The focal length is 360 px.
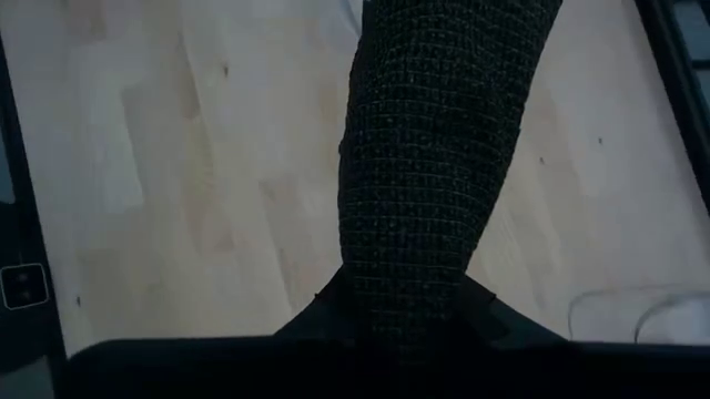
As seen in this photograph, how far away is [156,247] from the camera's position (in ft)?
1.305

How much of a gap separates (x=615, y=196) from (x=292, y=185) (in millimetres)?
361

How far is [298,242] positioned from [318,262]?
0.031m

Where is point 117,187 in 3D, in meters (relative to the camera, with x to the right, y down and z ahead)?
(-0.274, -0.015, 0.404)

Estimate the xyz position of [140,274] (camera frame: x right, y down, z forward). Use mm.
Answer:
(-241, 82, 395)

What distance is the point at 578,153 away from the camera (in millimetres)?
402

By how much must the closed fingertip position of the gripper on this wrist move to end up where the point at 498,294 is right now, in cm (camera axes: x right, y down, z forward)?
(14.3, 8.4, 28.2)

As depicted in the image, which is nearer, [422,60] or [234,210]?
[422,60]

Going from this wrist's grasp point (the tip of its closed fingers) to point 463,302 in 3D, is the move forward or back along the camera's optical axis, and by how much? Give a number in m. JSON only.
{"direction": "back", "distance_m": 0.038}

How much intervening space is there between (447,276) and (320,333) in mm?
30

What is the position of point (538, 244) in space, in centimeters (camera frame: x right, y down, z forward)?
(19.9, 4.8, 39.4)

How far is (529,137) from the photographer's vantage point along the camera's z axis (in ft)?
1.324

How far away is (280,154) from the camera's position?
0.405m

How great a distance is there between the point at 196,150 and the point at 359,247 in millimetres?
385

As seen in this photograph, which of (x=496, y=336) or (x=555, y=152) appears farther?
(x=555, y=152)

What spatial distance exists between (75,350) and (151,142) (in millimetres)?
243

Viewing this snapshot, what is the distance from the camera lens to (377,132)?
76 millimetres

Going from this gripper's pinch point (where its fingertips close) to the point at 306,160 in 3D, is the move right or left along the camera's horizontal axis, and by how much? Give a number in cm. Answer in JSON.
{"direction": "left", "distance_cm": 6.8}

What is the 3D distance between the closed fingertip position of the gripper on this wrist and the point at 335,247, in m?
0.290

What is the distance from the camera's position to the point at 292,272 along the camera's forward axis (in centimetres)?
39.4

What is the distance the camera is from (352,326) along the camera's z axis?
6.1 cm

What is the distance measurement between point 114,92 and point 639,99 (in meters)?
0.605

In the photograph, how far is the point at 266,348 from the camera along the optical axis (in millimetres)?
35

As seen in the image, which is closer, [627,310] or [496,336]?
[496,336]

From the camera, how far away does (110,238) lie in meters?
0.399
